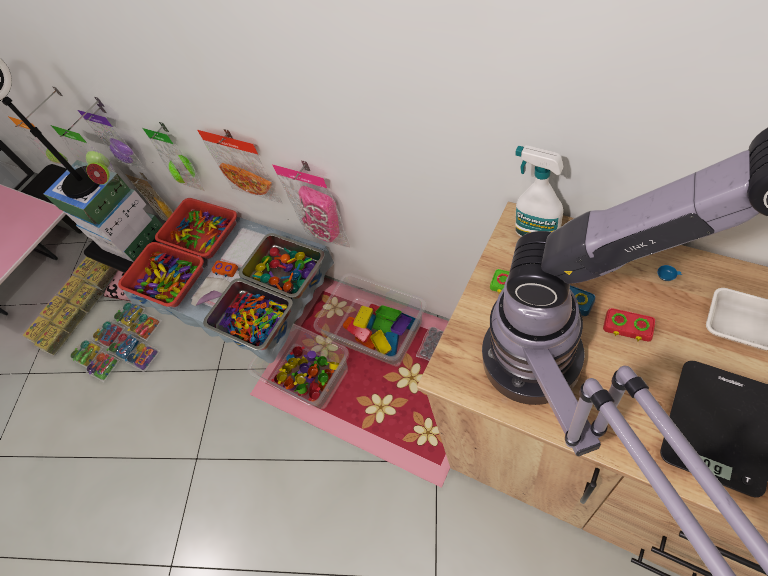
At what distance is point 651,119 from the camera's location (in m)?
1.013

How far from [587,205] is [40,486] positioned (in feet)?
7.207

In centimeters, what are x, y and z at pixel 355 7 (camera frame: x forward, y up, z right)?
(111.9, 58.1, -5.9)

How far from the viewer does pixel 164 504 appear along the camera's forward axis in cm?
195.6

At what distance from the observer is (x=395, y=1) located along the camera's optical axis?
1062 millimetres

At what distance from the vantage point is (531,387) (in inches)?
42.21

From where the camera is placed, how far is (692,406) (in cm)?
102.5

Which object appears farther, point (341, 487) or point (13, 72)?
point (13, 72)

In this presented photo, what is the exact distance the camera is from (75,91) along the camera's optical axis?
2040 millimetres

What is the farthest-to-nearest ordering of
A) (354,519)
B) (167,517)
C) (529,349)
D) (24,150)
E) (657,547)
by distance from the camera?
(24,150) > (167,517) > (354,519) > (657,547) > (529,349)

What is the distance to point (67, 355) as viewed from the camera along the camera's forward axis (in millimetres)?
2395

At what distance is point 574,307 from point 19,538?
7.085 ft

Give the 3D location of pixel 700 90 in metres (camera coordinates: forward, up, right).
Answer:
(0.925, 0.338, 0.541)

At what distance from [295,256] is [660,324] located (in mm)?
1317

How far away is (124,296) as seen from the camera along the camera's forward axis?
2.480 m

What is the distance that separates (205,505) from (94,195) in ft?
4.178

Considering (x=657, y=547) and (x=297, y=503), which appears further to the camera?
(x=297, y=503)

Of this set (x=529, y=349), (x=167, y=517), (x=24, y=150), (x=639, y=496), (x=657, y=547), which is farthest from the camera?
(x=24, y=150)

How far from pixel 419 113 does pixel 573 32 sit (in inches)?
16.58

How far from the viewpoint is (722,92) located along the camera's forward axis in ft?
2.986

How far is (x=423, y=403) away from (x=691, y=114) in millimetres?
1310

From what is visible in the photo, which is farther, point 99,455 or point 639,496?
point 99,455

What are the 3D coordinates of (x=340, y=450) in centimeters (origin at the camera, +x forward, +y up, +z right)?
(194.3, -58.4, -15.6)
